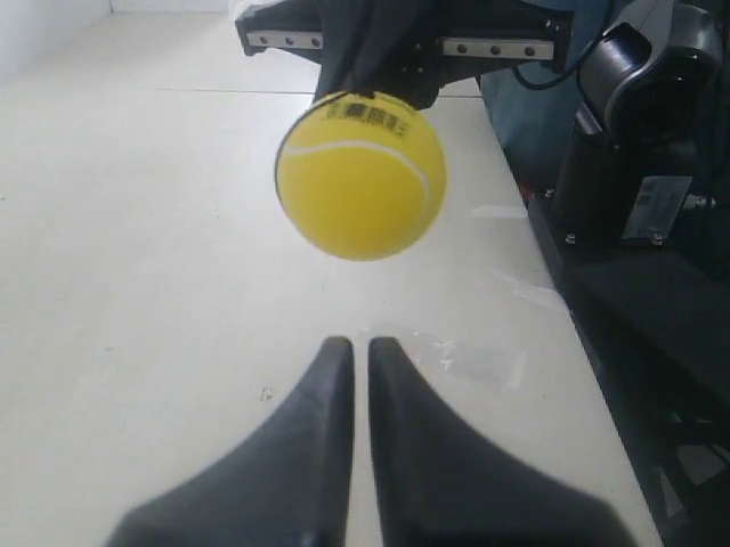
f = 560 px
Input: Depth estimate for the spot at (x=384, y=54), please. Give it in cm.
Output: Somewhere near 21.1cm.
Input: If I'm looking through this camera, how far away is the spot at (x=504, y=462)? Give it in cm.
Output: Maybe 6.7cm.
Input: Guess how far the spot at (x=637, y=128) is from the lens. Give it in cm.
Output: 39.4cm or so.
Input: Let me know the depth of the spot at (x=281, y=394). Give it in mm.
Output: I'd estimate 384mm.
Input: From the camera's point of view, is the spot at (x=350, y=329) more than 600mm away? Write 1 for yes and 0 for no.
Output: 0
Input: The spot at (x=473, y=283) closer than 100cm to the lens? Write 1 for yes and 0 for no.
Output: 1
